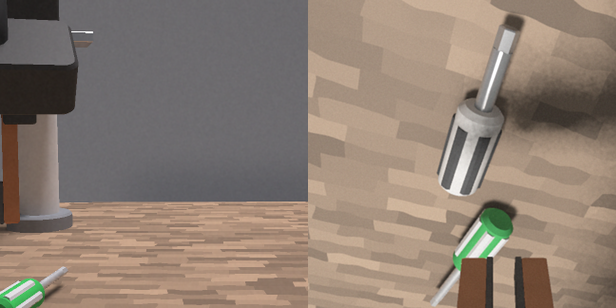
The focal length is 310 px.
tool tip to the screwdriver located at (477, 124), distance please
0.069 m

